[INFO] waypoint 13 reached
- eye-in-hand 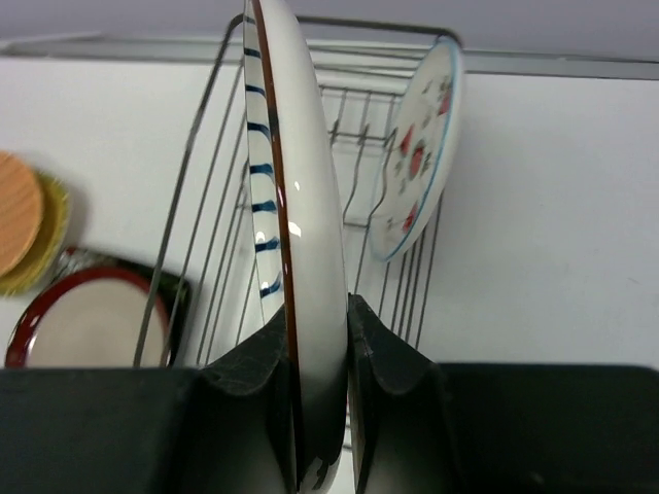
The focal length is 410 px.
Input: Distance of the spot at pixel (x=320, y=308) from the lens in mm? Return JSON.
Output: {"result_mm": 95}
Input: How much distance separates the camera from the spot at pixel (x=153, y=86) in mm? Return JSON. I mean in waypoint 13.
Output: {"result_mm": 569}
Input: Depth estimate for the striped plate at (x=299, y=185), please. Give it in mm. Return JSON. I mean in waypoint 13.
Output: {"result_mm": 94}
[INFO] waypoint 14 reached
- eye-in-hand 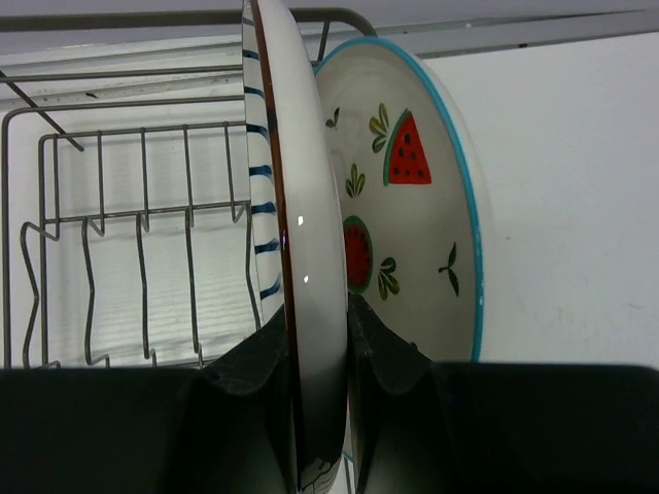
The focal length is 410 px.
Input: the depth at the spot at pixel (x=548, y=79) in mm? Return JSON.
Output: {"result_mm": 359}
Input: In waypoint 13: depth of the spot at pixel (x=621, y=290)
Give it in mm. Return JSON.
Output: {"result_mm": 428}
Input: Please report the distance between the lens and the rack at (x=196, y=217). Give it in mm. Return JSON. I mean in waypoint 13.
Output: {"result_mm": 516}
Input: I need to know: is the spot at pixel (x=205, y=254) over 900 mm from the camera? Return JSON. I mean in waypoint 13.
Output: {"result": false}
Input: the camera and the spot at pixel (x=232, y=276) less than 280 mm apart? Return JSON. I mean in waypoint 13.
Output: {"result": false}
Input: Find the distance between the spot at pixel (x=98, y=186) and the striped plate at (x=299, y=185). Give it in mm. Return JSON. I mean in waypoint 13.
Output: {"result_mm": 550}
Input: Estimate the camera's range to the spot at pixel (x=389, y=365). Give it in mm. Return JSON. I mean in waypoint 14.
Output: {"result_mm": 80}
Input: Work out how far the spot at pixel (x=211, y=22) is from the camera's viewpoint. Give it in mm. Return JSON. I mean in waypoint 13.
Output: {"result_mm": 540}
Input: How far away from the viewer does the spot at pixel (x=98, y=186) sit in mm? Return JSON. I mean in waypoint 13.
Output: {"result_mm": 548}
